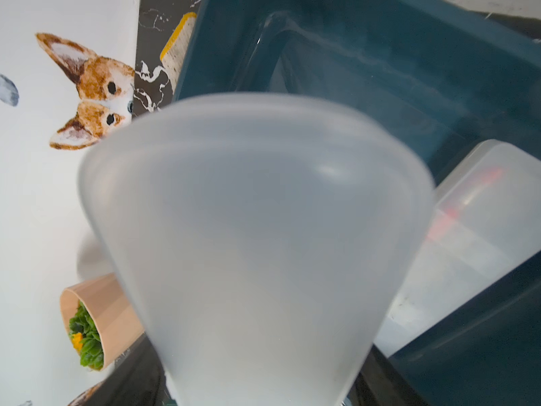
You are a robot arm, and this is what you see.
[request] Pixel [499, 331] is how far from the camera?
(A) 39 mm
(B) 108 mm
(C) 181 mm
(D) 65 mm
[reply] (C) 181 mm
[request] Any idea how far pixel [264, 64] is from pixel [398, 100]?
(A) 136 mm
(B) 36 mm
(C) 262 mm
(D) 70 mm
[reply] (A) 136 mm
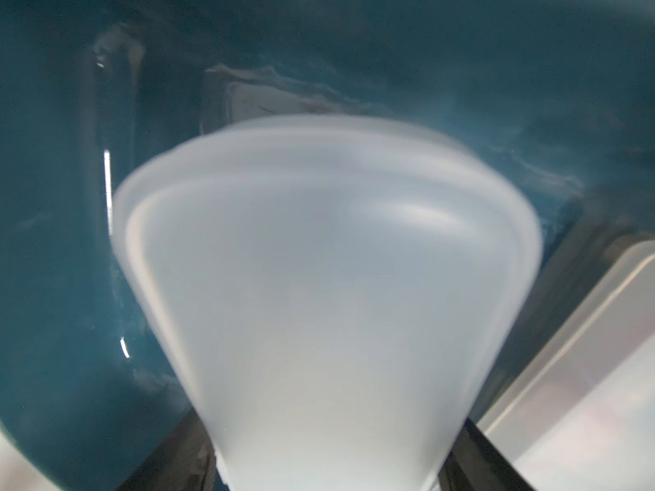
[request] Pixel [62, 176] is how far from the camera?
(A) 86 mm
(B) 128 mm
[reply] (B) 128 mm
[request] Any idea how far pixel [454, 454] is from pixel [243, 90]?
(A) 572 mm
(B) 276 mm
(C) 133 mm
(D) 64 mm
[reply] (C) 133 mm
